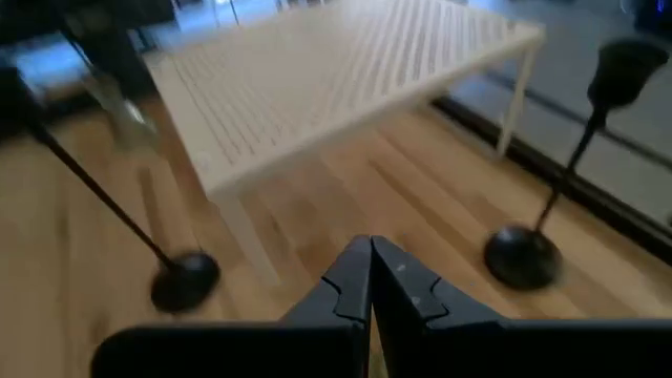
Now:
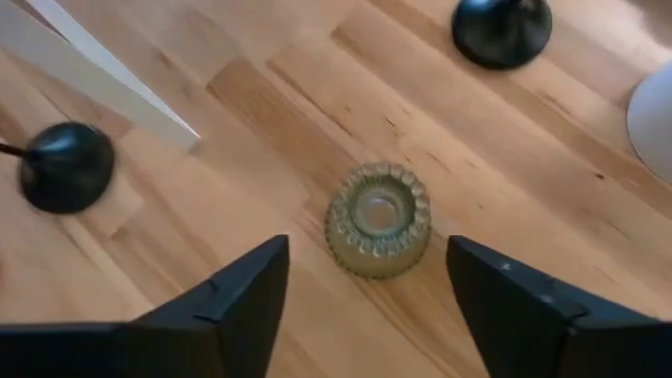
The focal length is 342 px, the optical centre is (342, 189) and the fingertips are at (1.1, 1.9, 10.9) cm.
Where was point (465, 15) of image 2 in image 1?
[495, 246]
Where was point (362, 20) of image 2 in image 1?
[419, 234]
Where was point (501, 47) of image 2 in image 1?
[520, 273]
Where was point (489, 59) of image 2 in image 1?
[511, 280]
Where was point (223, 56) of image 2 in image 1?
[315, 234]
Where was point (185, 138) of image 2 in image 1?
[270, 279]
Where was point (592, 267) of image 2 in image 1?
out of view
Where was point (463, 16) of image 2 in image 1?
[493, 246]
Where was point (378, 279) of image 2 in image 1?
out of view
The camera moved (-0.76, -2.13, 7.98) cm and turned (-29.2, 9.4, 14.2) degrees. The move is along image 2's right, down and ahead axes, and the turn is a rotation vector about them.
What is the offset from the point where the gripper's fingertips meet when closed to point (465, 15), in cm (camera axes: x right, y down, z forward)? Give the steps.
In image 1: (495, 246)
Lens distortion: small
Corrected for the turn = (495, 246) rotated by (29.2, -9.4, -14.2) degrees = (427, 35)
Parallax in x = 427 - 465 = -38 px
Pixels from centre = 427 - 342 = 85 px
Depth = (focal length * move right - pixels from centre * move ahead) / parallax = (342 * (-0.76) - 85 * 7.98) / (-38) = (-259.92 - 678.3) / (-38) = -938.22 / (-38) = 24.7 cm
Right of the camera: about 9.0 cm
Down from the camera: about -12.7 cm
From the fingertips = (right, down, depth) - fingertips = (9.0, -12.7, 24.7) - (1.1, 1.9, 10.9) = (7.9, -14.6, 13.8) cm
Would closing now pinch that exact spot? no
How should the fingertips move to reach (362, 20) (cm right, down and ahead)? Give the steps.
In image 1: (419, 234)
Lens distortion: small, but there's too little parallax to triangulate reliably
Depth: about 25.6 cm
Right of the camera = (x - centre x) * depth / focal length = (362 - 342) * 25.6 / 342 = 1.5 cm
Down from the camera = (y - centre y) * depth / focal length = (20 - 189) * 25.6 / 342 = -12.7 cm
From the fingertips = (right, down, depth) - fingertips = (1.5, -12.7, 25.6) - (1.1, 1.9, 10.9) = (0.4, -14.6, 14.7) cm
Would closing now pinch that exact spot? no
